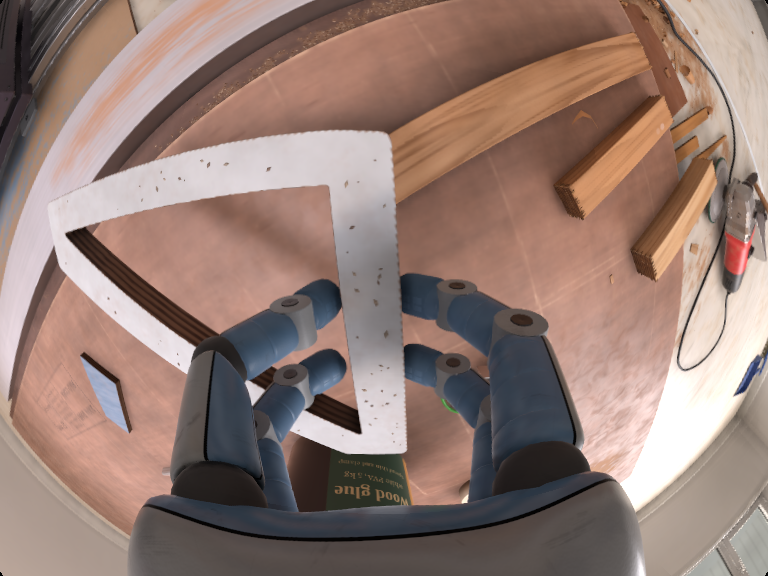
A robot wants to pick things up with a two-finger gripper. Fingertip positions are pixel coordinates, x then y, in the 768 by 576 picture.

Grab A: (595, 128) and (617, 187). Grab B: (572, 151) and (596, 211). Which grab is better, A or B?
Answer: A

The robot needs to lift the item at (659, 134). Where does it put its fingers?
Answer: [[622, 102], [638, 165]]

